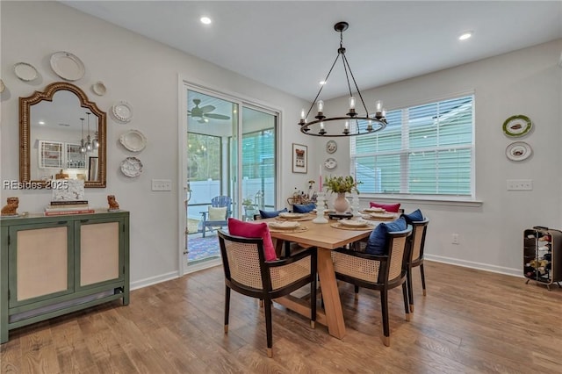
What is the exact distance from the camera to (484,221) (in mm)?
3426

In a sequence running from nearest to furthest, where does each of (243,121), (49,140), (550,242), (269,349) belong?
(269,349), (49,140), (550,242), (243,121)

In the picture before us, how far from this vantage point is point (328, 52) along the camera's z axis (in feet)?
10.5

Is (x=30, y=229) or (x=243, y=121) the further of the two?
(x=243, y=121)

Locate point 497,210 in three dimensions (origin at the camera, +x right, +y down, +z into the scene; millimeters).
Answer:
(2787, 300, 3330)

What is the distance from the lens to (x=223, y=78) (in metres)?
3.65

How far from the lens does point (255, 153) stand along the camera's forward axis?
4.34 meters

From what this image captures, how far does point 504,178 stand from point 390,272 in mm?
2583

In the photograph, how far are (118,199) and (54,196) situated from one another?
0.53 m

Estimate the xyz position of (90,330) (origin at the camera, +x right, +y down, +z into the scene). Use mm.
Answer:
(-1477, 1116, 2010)

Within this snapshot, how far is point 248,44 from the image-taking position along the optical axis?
3.04 m

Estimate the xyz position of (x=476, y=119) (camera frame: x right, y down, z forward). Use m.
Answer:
(2.63, -0.91, 3.49)

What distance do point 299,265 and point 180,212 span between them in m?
1.89

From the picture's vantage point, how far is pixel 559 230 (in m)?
2.89

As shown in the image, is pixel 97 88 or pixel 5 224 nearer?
pixel 5 224

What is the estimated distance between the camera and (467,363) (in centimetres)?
163

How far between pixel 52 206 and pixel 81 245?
15.8 inches

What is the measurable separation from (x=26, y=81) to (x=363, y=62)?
360cm

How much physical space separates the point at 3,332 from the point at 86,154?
1501 millimetres

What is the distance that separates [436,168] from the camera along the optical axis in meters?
3.87

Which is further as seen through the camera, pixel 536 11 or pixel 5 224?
pixel 536 11

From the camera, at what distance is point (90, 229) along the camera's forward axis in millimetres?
2230

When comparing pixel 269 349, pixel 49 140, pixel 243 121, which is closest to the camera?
pixel 269 349
